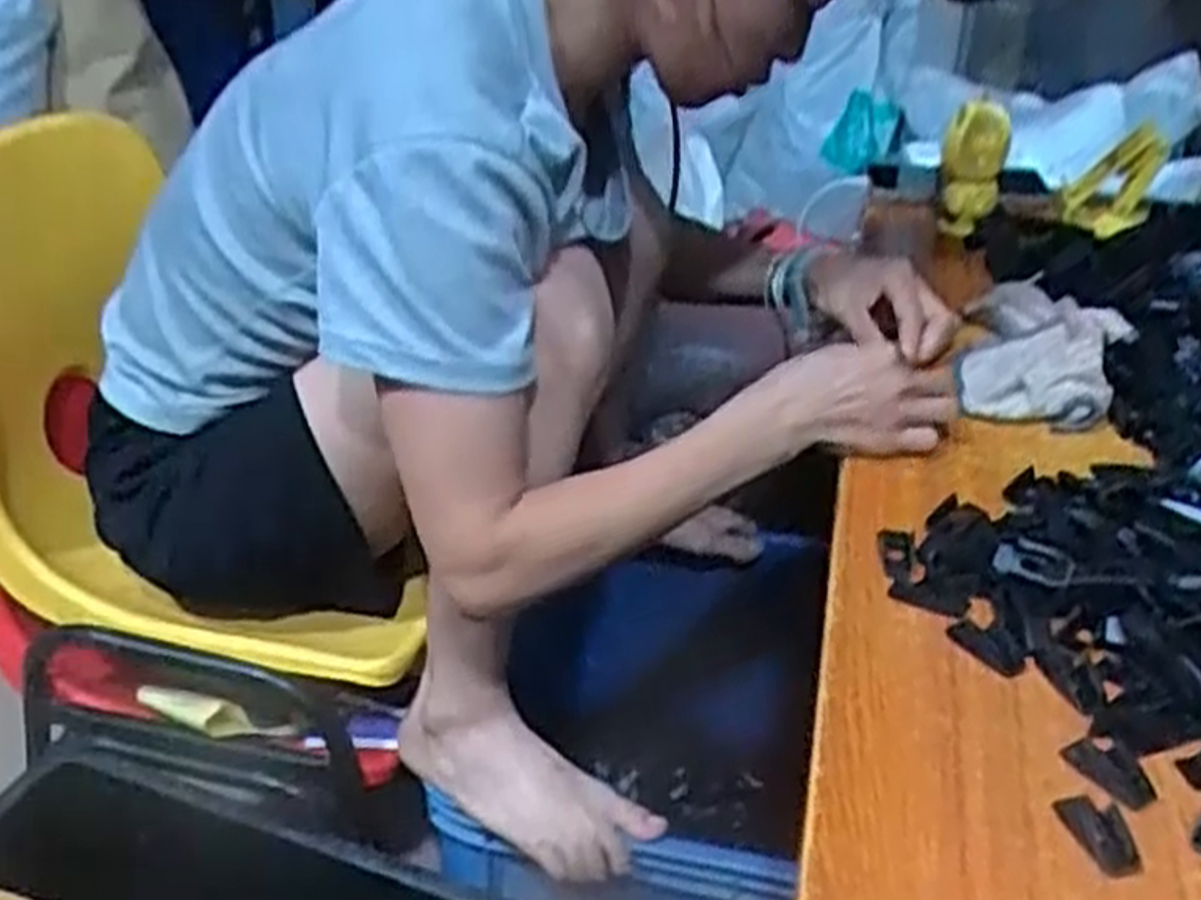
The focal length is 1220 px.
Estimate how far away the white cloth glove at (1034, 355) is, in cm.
87.5
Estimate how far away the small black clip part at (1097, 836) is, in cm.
51.0
